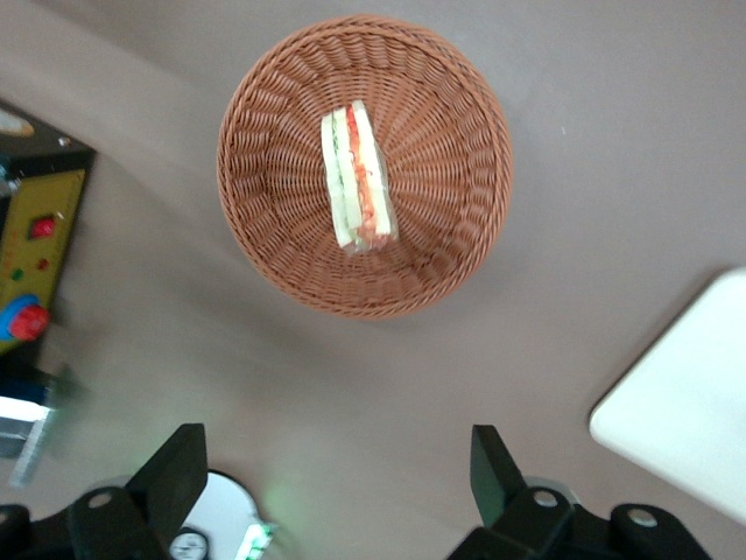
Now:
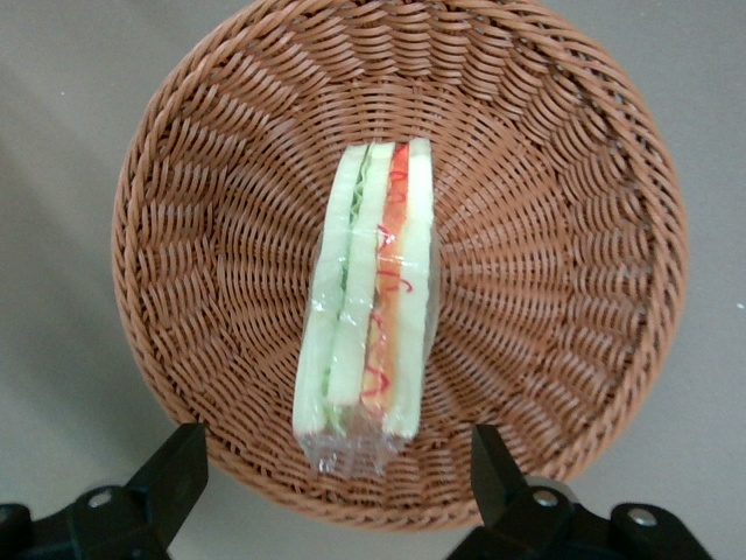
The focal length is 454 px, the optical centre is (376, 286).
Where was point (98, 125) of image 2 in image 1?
[186, 152]
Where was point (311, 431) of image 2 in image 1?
[347, 243]
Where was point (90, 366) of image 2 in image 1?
[223, 291]
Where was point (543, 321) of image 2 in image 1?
[456, 175]
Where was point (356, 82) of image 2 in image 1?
[315, 81]
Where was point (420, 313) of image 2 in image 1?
[378, 182]
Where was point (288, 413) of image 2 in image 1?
[338, 274]
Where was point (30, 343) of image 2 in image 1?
[187, 289]
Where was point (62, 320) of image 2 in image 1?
[200, 269]
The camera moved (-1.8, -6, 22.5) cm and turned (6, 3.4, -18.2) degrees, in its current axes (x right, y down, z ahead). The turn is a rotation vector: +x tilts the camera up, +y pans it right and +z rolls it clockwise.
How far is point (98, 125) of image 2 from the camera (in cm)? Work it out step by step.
Match in image 1: (186, 152)
Lens distortion: small
Without the rotation = (186, 152) rotated by (-6, -3.4, 18.2) degrees = (205, 143)
Disparity in x = 205 - 98 = 107 px
Pixels from centre = 205 - 376 = -171 px
Depth = (focal length · move right - pixels from centre · move ahead) / disparity = (454 · (-1.8) - (-171) · 22.5) / 107 = (-817.2 - (-3847.5)) / 107 = 3030.3 / 107 = 28.3 cm
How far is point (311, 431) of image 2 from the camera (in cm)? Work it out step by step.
Match in image 1: (347, 243)
Lens distortion: small
Without the rotation = (347, 243) rotated by (-6, -3.4, 18.2) degrees = (328, 279)
Disparity in y = 279 - 431 = -152 px
Pixels from centre = 279 - 286 = -7 px
Depth = (focal length · move down - pixels from centre · move ahead) / disparity = (454 · (-6) - (-7) · 22.5) / (-152) = (-2724 - (-157.5)) / (-152) = -2566.5 / (-152) = 16.9 cm
